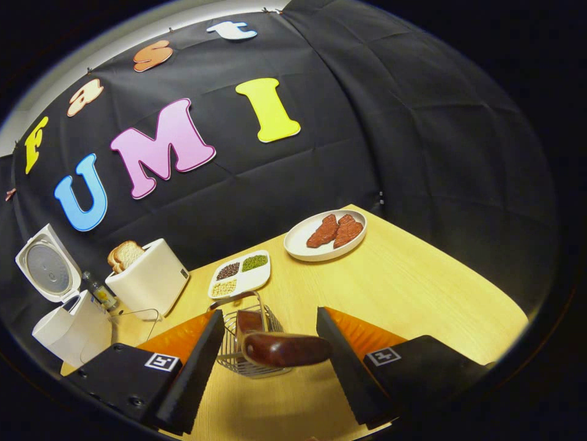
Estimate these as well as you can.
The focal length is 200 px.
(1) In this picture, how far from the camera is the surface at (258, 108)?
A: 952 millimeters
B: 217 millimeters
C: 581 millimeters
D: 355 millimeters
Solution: C
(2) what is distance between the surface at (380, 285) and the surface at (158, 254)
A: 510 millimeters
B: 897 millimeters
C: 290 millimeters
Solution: A
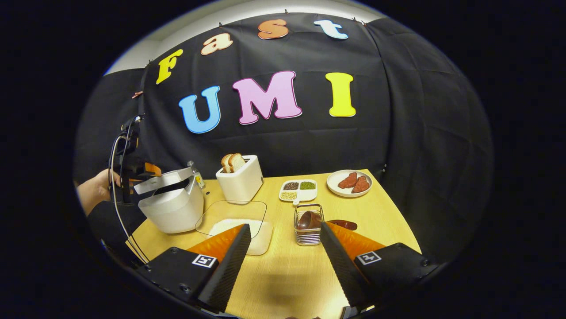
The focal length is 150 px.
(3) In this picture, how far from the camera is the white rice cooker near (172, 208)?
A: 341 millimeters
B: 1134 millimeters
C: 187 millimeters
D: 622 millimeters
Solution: A
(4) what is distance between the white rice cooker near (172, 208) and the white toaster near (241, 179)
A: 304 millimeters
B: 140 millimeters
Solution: A
